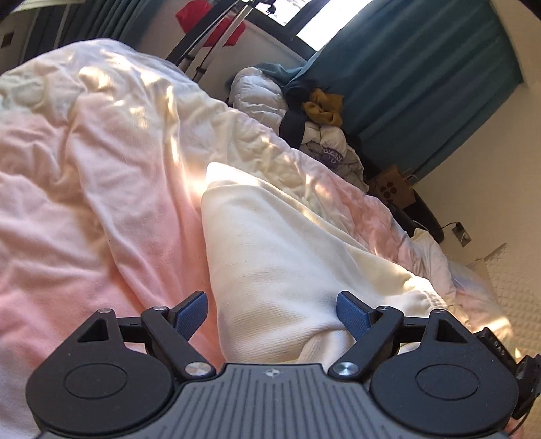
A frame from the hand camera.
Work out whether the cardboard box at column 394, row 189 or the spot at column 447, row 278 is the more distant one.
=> cardboard box at column 394, row 189
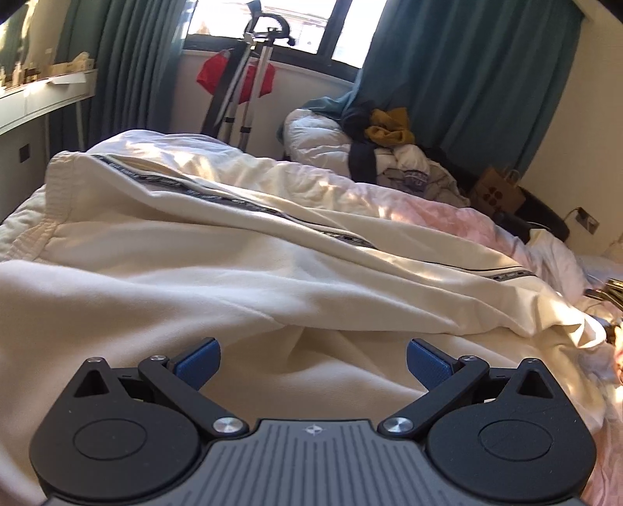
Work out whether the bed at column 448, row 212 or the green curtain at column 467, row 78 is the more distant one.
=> green curtain
